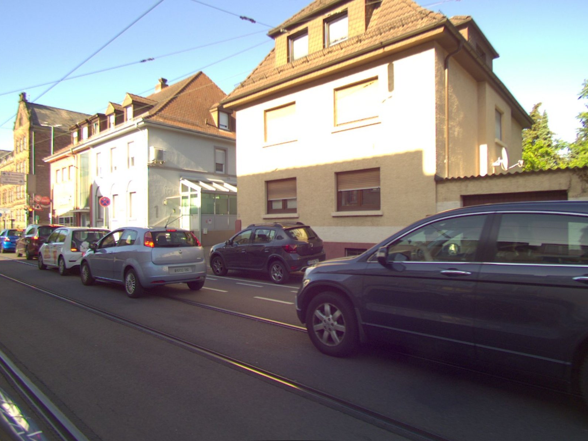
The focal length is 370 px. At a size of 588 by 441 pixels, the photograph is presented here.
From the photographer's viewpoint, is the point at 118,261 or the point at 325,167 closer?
the point at 118,261

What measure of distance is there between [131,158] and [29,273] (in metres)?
14.0

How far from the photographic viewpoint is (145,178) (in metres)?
22.4

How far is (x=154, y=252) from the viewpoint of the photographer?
7.44m

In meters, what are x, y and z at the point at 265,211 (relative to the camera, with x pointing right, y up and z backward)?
(-1.19, 0.36, -15.50)

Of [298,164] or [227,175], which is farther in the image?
[227,175]

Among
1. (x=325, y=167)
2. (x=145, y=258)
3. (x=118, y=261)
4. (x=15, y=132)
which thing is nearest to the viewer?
(x=145, y=258)

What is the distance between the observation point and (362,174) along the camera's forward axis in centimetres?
1247

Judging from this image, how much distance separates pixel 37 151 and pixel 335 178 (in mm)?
64024

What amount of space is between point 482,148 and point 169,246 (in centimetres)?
1195

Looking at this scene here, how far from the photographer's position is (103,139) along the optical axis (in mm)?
25907

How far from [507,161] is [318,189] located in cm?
740

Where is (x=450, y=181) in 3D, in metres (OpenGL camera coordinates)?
(4.49, 1.10, -10.52)

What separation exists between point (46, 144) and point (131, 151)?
47933 mm

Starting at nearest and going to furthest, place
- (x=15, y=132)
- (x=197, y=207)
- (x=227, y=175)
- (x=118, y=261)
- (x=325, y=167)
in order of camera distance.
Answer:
(x=118, y=261)
(x=325, y=167)
(x=197, y=207)
(x=227, y=175)
(x=15, y=132)

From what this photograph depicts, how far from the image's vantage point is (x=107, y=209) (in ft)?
85.5

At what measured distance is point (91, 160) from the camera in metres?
28.1

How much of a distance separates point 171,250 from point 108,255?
1.69 metres

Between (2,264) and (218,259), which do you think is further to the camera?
(2,264)

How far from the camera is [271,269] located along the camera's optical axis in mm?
9947

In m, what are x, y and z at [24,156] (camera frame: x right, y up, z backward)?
(-44.08, 10.20, -60.05)

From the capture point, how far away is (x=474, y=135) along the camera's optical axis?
44.7 ft

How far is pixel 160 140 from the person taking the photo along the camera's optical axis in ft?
75.4
